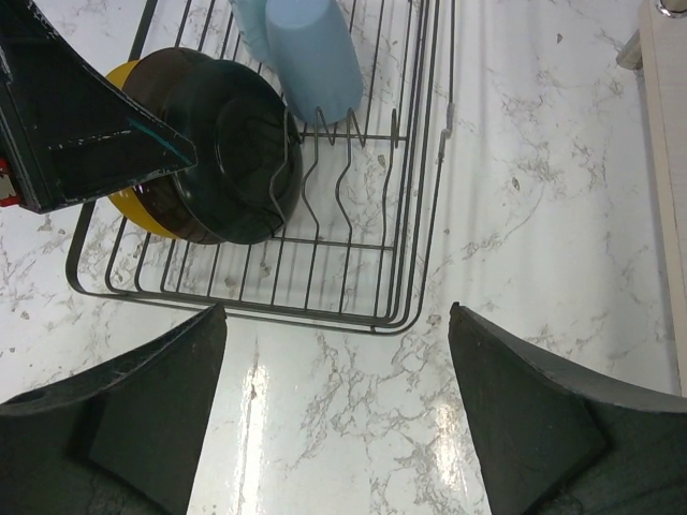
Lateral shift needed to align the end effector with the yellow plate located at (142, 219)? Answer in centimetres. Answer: 15.1 centimetres to the left
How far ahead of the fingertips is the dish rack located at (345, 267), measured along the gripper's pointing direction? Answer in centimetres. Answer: 16.3 centimetres
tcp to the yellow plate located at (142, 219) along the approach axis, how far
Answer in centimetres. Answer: 15.2 centimetres
